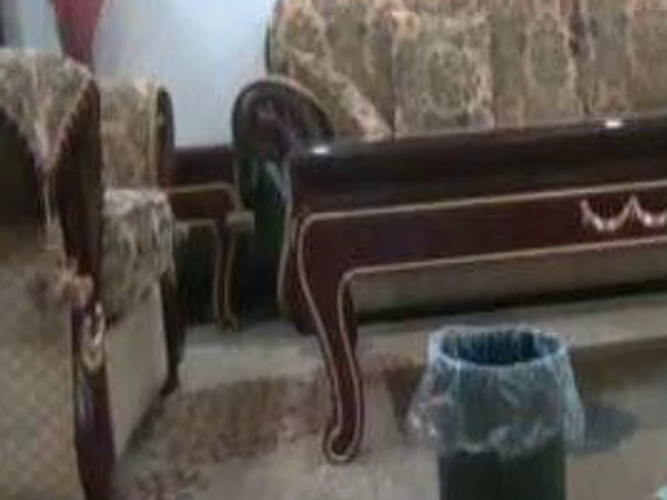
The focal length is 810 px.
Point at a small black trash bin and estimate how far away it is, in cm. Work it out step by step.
Position in the image: (500, 451)
Edges: (435, 451), (570, 451)
Apparent size = 570 - 435 = 135 px
Actual size: about 21.2 cm
Distance = focal length * actual size / apparent size = 810 * 21.2 / 135 = 127.2 cm
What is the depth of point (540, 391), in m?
1.232
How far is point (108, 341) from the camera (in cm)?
165.4
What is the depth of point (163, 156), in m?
2.202
